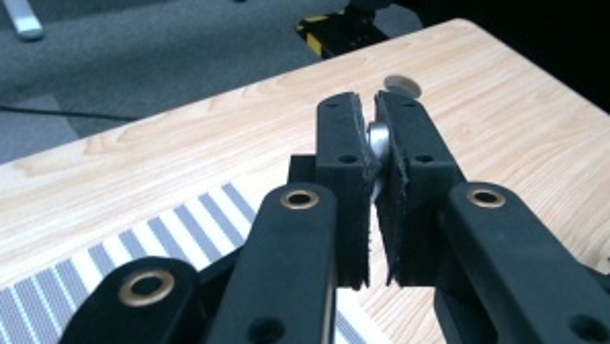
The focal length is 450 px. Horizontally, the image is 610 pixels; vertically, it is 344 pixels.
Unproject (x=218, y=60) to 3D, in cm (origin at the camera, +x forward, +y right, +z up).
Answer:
(158.9, -30.7, 39.8)

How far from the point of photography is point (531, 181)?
1.554 feet

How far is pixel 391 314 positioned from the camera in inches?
13.71

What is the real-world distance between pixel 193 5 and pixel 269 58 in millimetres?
428

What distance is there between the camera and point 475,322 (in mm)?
77

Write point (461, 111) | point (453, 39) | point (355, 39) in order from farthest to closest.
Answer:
point (355, 39)
point (453, 39)
point (461, 111)

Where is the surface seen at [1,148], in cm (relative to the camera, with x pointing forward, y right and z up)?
(121.8, -79.2, 6.4)

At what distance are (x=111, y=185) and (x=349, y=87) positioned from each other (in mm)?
282

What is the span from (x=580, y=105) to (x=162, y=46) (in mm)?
1381

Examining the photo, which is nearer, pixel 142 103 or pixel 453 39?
pixel 453 39

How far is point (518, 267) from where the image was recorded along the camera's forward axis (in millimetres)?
60

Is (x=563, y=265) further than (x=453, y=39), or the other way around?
(x=453, y=39)

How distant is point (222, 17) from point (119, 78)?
52.2 centimetres

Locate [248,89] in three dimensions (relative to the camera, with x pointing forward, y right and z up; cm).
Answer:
(49.6, -6.2, 9.3)

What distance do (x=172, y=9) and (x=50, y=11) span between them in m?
0.42

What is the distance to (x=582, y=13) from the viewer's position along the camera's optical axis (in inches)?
44.00

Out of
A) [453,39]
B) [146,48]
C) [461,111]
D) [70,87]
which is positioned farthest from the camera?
[146,48]

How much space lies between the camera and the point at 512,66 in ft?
2.07

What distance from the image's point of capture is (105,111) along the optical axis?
1348mm

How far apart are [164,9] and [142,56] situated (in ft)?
1.04

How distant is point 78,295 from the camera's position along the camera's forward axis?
0.32 metres

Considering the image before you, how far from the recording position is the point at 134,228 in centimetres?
36.4
